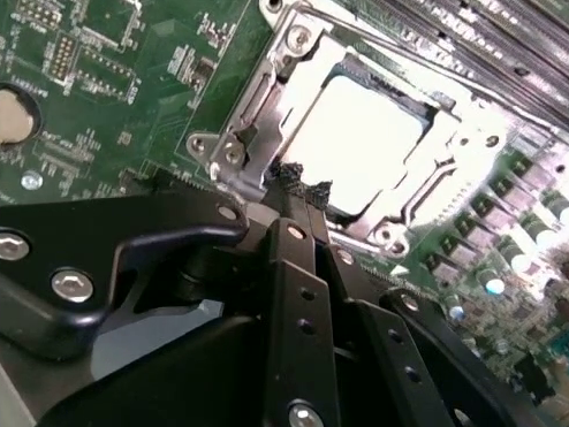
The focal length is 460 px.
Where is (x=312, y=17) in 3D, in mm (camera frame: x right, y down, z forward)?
(9, -63, 149)

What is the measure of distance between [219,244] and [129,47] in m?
0.088

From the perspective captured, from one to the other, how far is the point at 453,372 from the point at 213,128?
114mm

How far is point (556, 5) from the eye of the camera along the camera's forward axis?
5.93 inches

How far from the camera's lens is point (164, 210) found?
100 mm

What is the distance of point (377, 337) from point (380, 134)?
9.3cm

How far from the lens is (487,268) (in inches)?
8.06

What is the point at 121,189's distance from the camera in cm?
18.0

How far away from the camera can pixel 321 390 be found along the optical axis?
2.70 inches

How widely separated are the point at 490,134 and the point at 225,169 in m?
0.098

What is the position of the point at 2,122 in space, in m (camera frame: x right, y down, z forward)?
(-0.101, -0.033, 0.159)

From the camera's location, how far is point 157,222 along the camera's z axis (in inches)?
3.74

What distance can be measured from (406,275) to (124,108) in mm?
136

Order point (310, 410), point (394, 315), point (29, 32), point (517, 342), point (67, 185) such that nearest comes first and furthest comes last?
point (310, 410) → point (394, 315) → point (29, 32) → point (67, 185) → point (517, 342)

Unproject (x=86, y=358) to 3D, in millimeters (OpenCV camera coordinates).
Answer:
(-32, 24, 72)

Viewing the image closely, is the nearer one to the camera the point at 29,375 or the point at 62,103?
the point at 29,375

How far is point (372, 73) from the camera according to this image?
15.7 centimetres

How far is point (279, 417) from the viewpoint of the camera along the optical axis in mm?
60

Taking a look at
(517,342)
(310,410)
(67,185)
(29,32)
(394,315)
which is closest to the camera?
(310,410)

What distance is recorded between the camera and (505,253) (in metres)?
0.198

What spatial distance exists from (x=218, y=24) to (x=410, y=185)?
9.0 cm

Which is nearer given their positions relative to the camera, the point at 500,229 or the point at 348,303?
the point at 348,303

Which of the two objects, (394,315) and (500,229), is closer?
(394,315)
